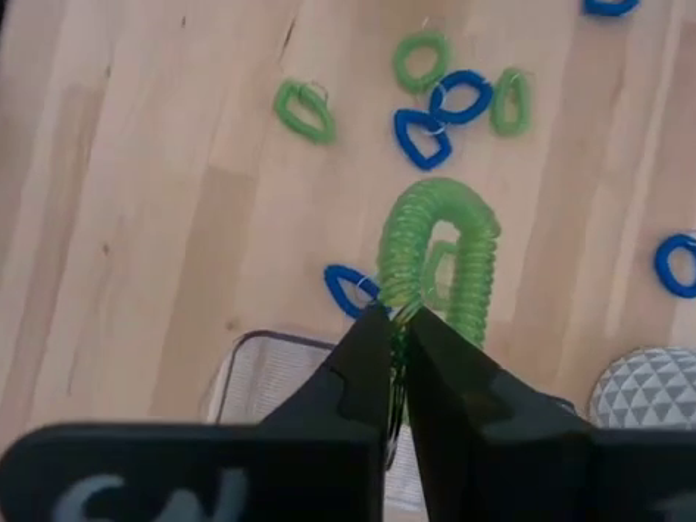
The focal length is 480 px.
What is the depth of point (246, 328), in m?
0.40
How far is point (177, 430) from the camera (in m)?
0.04
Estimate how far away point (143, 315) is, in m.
0.39
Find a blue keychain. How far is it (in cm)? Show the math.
Location: (470, 78)
Endpoints: (441, 79), (477, 116)
Size in pixels = √((477 - 441)² + (116 - 79)²) = 52 px
Actual size ≈ 4.4 cm
Depth = focal length × actual size / size in pixels = 480 × 4.4 / 52 = 40.6 cm
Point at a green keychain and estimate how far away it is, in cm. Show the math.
Location: (293, 88)
Endpoints: (277, 92), (335, 131)
Size in pixels = √((335 - 277)² + (131 - 92)²) = 70 px
Actual size ≈ 5.7 cm
Depth = focal length × actual size / size in pixels = 480 × 5.7 / 70 = 39.1 cm
